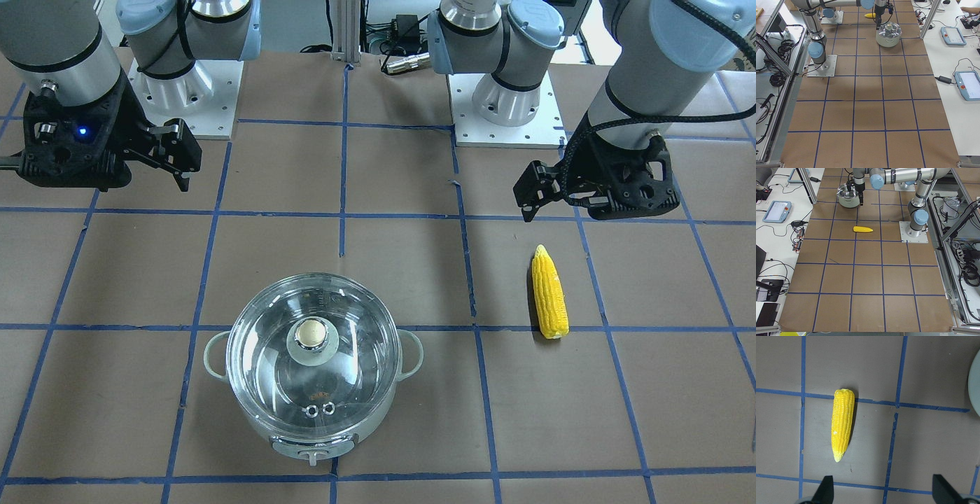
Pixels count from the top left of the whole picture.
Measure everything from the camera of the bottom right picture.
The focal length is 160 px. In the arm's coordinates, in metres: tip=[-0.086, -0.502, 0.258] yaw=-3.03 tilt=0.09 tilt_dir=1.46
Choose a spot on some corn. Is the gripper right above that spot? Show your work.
Corn: pixel (842, 423)
Where the gripper would land: (875, 423)
Error right in the image ≈ -0.080 m
Error up in the image ≈ 0.005 m
Image right, in the arm's axes = (cos(yaw), sin(yaw)) = (cos(-3.03), sin(-3.03)) = (-0.994, -0.111)
Image up, in the arm's axes = (-sin(yaw), cos(yaw)) = (0.111, -0.994)
Move = error right · image right + error up · image up = -0.080 · (-0.994, -0.111) + 0.005 · (0.111, -0.994) = (0.080, 0.004) m
Target = tip + move = (-0.086, -0.502) + (0.080, 0.004) = (-0.006, -0.498) m
Length of the move = √(0.080² + 0.004²) = 0.080 m
Lined up (within 0.02 m)? 0.080 ≥ 0.02, so no
